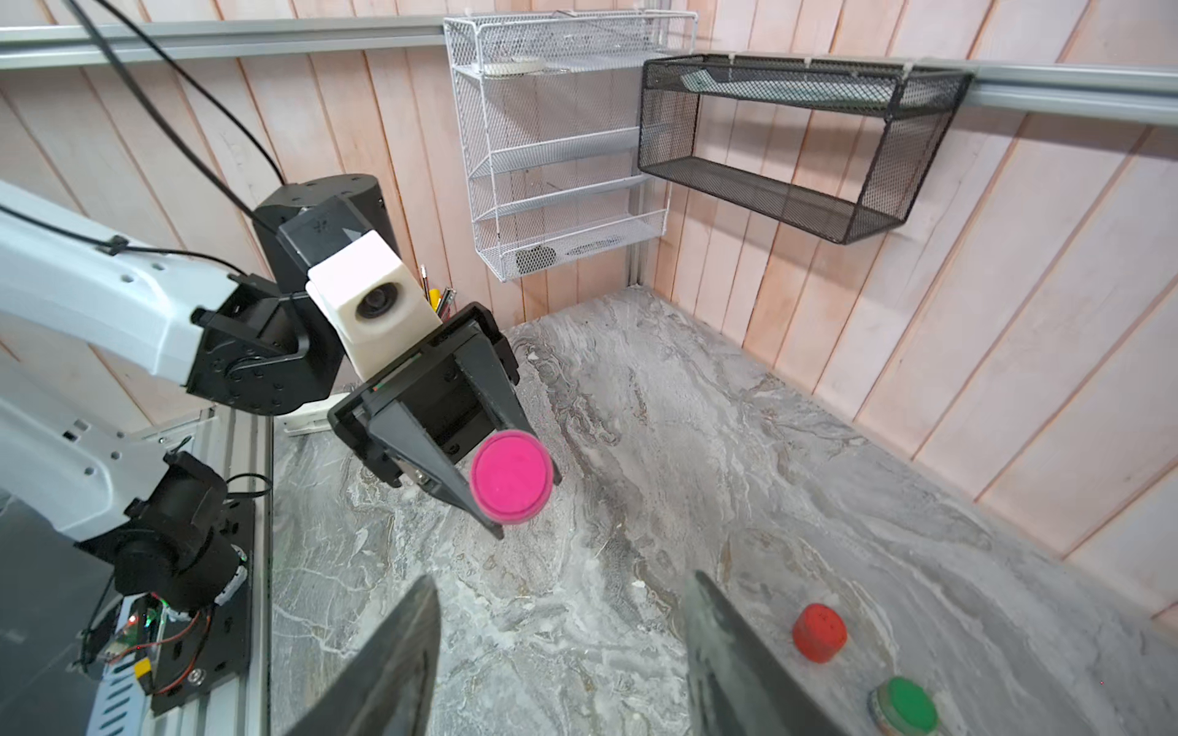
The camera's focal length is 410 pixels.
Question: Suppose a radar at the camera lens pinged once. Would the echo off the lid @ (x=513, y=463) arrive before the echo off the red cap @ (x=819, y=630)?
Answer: yes

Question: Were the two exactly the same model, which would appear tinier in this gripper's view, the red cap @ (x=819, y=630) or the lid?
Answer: the red cap

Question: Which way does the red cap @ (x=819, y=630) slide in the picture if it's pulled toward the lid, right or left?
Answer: left

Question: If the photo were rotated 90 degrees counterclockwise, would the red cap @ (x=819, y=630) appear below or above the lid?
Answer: above

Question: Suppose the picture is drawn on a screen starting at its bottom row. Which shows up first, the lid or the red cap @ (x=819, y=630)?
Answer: the red cap

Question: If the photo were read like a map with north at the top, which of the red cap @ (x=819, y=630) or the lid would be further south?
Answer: the red cap

